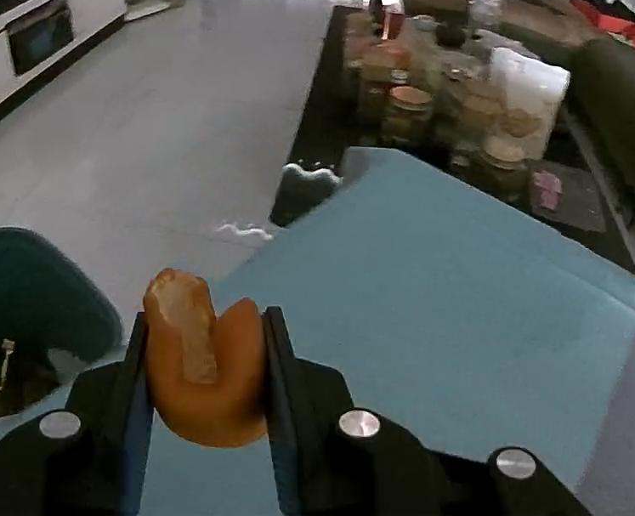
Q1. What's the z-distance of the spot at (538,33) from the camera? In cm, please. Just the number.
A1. 189

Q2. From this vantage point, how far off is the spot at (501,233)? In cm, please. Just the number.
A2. 34

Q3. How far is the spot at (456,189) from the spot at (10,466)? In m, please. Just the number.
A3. 0.35

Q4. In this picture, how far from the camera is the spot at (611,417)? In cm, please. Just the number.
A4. 25

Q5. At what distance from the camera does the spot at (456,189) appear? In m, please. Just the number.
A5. 0.37

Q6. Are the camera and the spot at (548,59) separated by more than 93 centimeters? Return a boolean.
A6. True

